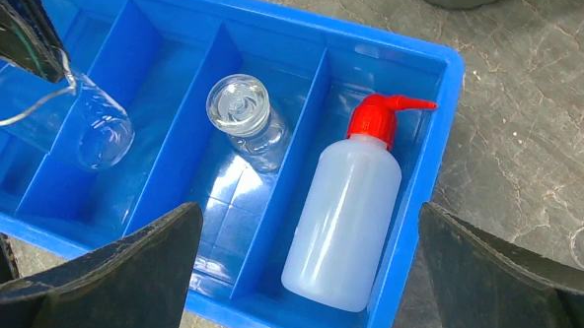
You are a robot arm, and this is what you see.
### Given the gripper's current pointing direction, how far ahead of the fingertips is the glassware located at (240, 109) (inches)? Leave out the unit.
3.6

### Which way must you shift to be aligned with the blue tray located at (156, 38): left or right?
left

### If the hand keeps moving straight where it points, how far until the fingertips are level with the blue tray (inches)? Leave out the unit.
8.9

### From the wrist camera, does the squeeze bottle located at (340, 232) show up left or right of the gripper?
right

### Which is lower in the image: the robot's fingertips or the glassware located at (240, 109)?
the robot's fingertips

